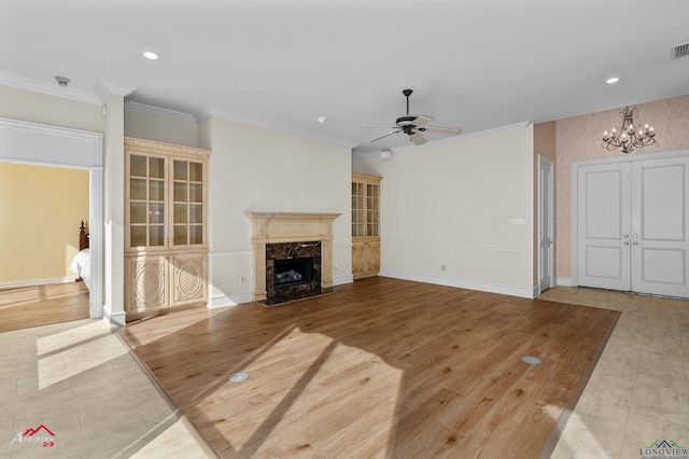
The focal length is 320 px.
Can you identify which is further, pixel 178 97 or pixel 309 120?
pixel 309 120

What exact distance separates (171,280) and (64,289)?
119 inches

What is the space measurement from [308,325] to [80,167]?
360cm

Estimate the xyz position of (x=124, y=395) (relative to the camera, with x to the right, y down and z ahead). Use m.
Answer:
(-1.67, 1.26, 2.47)

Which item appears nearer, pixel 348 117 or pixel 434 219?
pixel 348 117

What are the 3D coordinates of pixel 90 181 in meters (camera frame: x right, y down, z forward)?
(-3.37, -0.64, 4.31)

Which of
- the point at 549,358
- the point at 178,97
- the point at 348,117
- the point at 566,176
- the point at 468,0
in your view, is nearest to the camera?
the point at 468,0

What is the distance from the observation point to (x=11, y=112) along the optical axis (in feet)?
12.5

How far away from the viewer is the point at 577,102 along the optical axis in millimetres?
4680

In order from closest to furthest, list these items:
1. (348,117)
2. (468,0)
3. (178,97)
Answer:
(468,0), (178,97), (348,117)

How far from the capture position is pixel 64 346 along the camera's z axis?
341cm

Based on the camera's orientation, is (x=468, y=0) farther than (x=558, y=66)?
No

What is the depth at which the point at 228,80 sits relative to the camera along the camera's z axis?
3941 millimetres

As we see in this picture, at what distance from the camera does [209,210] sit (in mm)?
4996

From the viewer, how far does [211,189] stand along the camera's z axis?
16.3ft

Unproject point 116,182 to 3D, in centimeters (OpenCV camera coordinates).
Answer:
(-291, -60, 416)

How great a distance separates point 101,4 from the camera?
101 inches

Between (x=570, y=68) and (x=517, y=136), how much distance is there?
2113 mm

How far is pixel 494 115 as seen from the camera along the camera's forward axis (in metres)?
5.21

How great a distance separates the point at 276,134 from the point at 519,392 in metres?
5.04

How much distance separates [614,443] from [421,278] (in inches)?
204

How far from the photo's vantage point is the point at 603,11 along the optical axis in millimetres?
2656

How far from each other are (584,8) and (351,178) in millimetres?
4960
